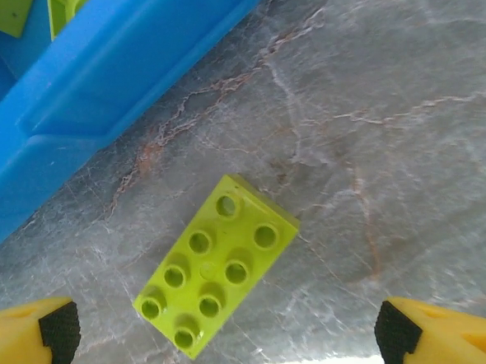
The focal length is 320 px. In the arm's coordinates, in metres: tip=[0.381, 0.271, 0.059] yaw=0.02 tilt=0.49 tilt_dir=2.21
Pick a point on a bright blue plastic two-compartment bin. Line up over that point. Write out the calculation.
Bright blue plastic two-compartment bin: at (123, 70)
Where the gripper would land: (242, 289)
Offset right in the image ≈ -0.029 m
Offset up in the image ≈ 0.070 m
Image right, in the arm's axes = (cos(yaw), sin(yaw)) = (cos(0.02), sin(0.02)) = (1.000, 0.020)
Image up, in the arm's axes = (-sin(yaw), cos(yaw)) = (-0.020, 1.000)
Move = offset right · image right + offset up · image up = -0.029 · (1.000, 0.020) + 0.070 · (-0.020, 1.000) = (-0.030, 0.069) m
Goal = tip + move = (0.381, 0.271) + (-0.030, 0.069) = (0.351, 0.340) m
Distance to move = √((-0.030)² + 0.069²) = 0.075 m
Lined up before moving (within 0.02 m)? 0.075 ≥ 0.02, so no
